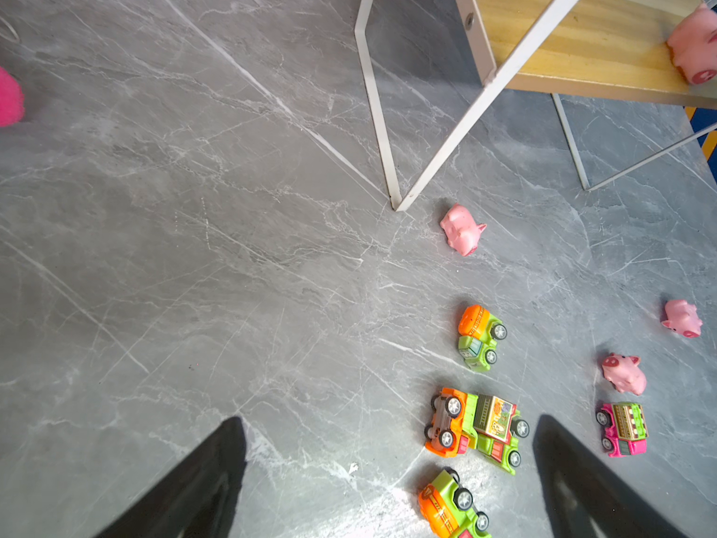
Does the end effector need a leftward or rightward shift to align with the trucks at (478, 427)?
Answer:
It's right for the trucks at (478, 427).
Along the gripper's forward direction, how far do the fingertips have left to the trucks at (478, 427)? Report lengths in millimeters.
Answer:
The trucks at (478, 427): 110 millimeters.
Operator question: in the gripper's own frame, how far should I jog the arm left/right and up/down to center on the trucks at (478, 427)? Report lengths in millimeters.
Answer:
Shift 71 millimeters right and 149 millimeters down.
